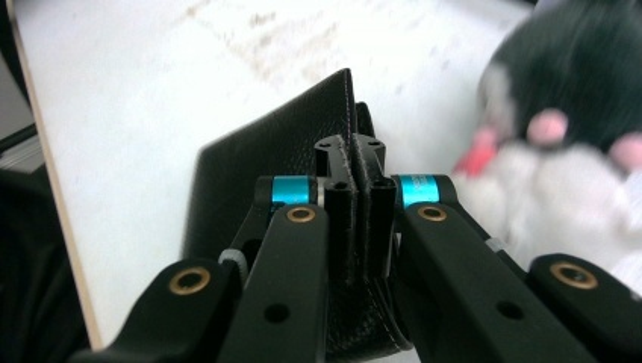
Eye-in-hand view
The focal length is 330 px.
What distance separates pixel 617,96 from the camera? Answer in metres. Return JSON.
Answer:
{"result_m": 0.093}
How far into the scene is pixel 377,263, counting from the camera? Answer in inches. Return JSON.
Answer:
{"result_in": 3.6}
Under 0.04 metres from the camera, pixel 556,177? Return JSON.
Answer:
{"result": false}
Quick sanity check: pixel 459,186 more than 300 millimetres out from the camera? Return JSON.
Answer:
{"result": false}
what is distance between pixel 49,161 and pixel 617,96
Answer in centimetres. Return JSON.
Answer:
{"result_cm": 29.0}
